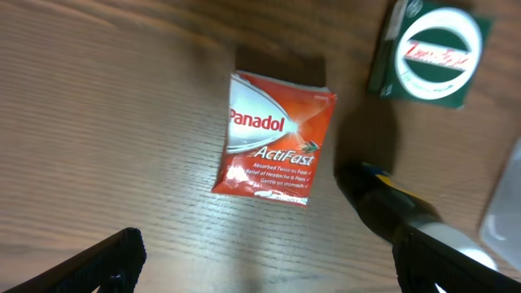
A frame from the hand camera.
Tell me the move, in the camera's own directions (left/right, up/down, forward/back), that brings the green box at (429, 52) to where the red packet at (281, 110) is. Roughly is fine.

101 millimeters to the left, then 40 millimeters down, then 6 millimeters back

Compared with 50 millimeters, is the red packet wider? Yes or no?

Yes

